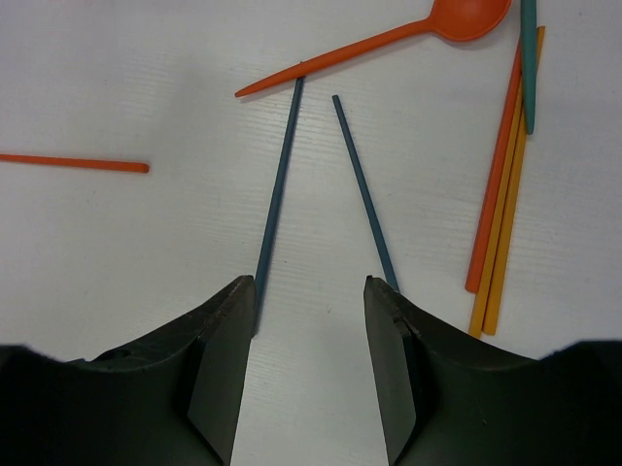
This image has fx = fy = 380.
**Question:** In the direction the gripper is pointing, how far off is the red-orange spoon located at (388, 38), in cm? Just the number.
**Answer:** 16.3

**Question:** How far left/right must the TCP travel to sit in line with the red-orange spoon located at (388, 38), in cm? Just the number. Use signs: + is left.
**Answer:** -4.9

